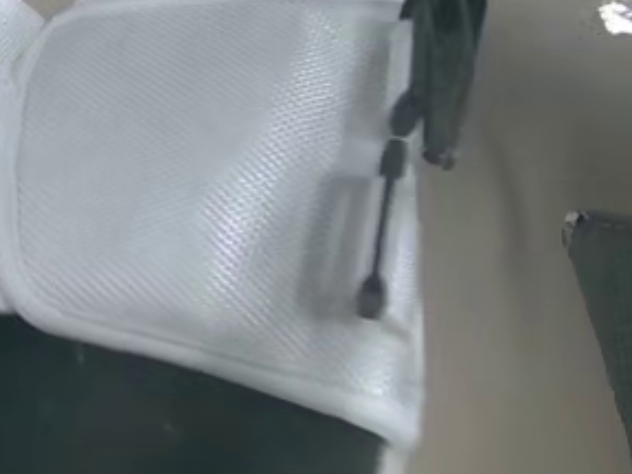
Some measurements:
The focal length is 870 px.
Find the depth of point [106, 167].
Approx. 17.2 centimetres
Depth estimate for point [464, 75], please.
Approx. 19.9 centimetres
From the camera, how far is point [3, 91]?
Approx. 19.9 centimetres
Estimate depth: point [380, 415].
Approx. 15.2 centimetres
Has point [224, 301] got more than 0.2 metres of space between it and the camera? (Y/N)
N
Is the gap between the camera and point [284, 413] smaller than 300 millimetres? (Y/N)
Y
